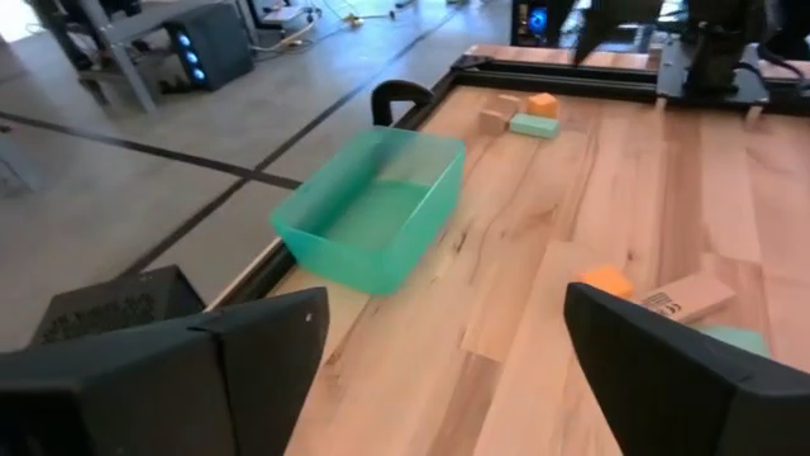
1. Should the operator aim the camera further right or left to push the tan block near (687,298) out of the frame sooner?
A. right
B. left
B. left
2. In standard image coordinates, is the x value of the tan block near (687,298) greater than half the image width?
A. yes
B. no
A. yes
